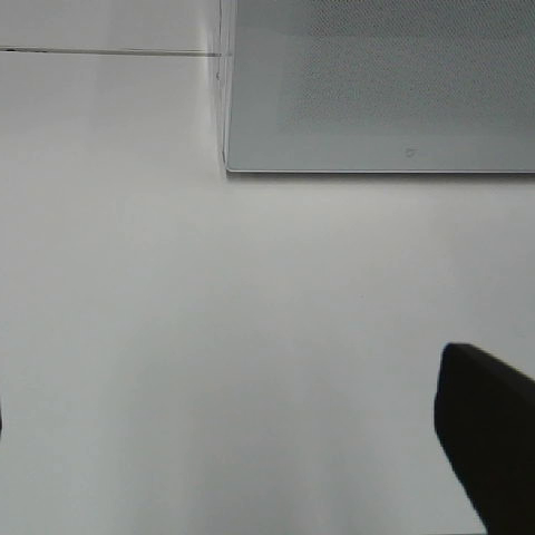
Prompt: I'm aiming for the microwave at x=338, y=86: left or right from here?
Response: My answer: right.

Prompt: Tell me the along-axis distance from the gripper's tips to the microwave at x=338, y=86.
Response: 36.4 cm forward.

